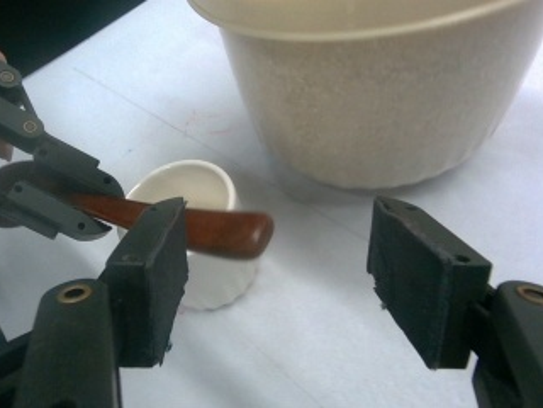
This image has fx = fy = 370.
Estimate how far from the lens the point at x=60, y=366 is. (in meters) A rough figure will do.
0.05 meters
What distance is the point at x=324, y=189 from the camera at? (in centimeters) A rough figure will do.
26 centimeters
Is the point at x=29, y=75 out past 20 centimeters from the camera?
yes
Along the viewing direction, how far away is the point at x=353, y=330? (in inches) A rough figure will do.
8 inches
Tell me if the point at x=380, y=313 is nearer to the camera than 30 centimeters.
yes
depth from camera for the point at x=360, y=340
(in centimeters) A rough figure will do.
20 centimeters
